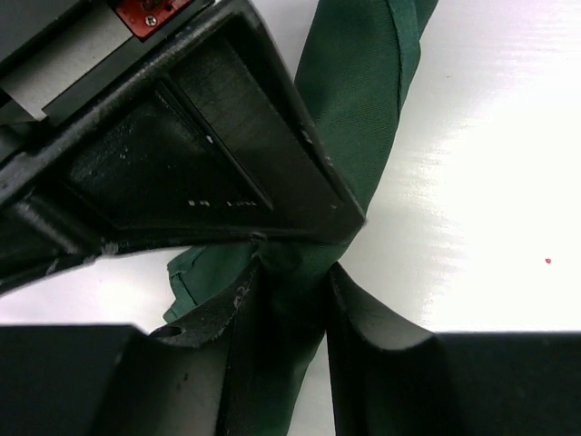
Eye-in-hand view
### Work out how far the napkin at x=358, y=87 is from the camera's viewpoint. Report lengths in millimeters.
~125 mm.

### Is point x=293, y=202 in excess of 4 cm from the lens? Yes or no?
Yes.

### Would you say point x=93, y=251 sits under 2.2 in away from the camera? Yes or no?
No.

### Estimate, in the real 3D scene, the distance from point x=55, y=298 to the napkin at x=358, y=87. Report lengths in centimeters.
~20.0 cm.

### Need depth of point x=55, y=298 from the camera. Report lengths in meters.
~0.202 m.

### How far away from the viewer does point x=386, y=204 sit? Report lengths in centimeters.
~14.7 cm.

